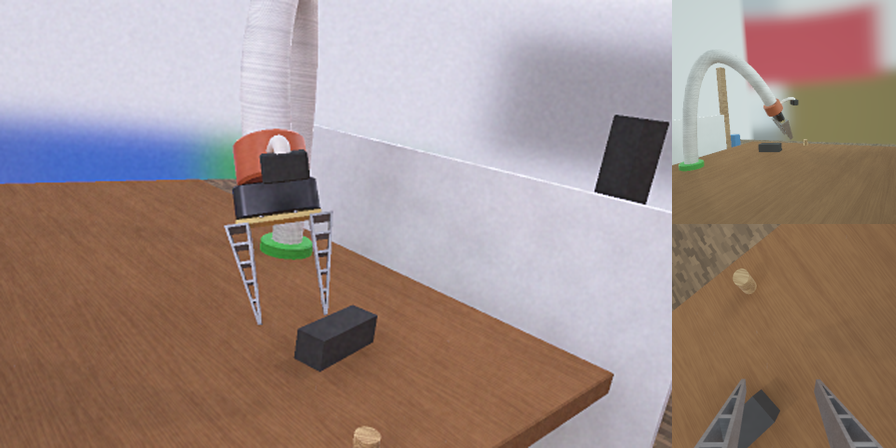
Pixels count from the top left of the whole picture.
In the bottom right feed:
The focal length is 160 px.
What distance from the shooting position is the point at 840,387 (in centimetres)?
19.3

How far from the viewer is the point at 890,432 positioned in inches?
7.14

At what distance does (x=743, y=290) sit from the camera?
208 millimetres

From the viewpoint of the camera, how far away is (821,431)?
191mm

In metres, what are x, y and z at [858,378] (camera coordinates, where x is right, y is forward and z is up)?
(0.087, 0.192, -0.050)

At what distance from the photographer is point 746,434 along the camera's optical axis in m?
0.168

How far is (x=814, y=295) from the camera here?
0.210 meters

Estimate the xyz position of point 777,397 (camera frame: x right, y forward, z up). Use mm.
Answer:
(-10, 202, -81)

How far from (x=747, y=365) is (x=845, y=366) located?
0.125m

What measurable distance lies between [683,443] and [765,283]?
0.259 metres

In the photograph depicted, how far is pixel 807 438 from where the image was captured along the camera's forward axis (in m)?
0.192

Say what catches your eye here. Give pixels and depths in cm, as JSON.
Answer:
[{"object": "cylinder", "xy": [744, 281], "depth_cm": 19.4}, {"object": "block", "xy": [756, 419], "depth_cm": 16.8}]

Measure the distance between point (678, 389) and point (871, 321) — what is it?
27.9 centimetres

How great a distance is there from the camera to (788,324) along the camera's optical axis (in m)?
0.210
